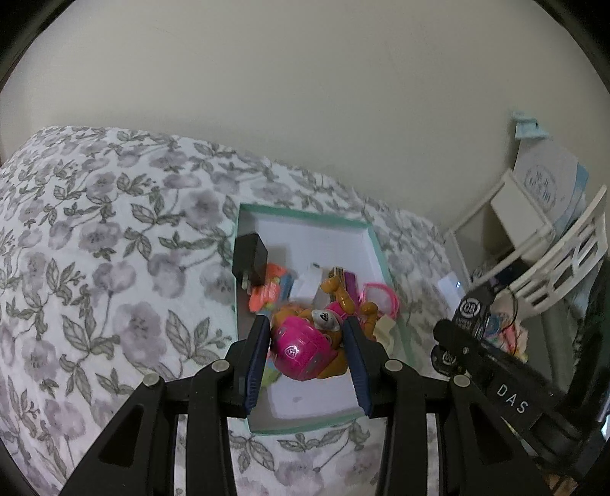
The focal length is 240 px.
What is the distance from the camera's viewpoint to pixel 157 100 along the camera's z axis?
34.0cm

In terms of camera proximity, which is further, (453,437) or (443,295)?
(443,295)

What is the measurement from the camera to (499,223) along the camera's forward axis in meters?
0.56

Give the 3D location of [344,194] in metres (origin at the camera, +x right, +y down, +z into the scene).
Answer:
(0.084, -0.142, 0.472)

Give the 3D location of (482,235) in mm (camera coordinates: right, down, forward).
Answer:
(597, -88, 616)

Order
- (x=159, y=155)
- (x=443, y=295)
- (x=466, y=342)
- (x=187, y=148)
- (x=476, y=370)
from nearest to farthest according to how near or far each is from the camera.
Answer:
(x=476, y=370), (x=466, y=342), (x=159, y=155), (x=187, y=148), (x=443, y=295)

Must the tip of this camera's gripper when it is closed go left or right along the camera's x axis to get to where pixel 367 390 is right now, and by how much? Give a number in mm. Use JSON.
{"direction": "right", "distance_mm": 22}

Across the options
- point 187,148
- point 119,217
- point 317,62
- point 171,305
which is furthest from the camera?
point 187,148

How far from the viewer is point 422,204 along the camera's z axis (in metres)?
0.55

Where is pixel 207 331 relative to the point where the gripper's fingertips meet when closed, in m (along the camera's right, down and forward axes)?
(-0.107, 0.042, 0.106)

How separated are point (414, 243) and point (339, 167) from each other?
237 mm

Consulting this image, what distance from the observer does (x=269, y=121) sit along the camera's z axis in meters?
0.41

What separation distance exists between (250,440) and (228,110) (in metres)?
0.54

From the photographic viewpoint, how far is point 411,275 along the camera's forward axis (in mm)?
418

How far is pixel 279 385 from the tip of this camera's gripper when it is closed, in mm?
144

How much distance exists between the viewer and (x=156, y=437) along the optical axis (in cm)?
4.2

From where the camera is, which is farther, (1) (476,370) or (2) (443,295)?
(2) (443,295)

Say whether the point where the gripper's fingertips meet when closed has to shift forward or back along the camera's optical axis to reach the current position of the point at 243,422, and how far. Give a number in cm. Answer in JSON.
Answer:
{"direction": "forward", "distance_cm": 6.5}

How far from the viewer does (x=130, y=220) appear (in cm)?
26.4

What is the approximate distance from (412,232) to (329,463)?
487mm

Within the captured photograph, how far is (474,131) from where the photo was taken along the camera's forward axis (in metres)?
0.37

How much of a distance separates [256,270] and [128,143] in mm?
417

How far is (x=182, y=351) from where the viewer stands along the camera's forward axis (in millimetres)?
213

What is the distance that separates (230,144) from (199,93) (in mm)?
137

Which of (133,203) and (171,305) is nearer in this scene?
(171,305)

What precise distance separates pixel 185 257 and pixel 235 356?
231mm

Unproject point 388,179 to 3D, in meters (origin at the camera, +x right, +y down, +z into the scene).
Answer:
(0.200, -0.196, 0.506)
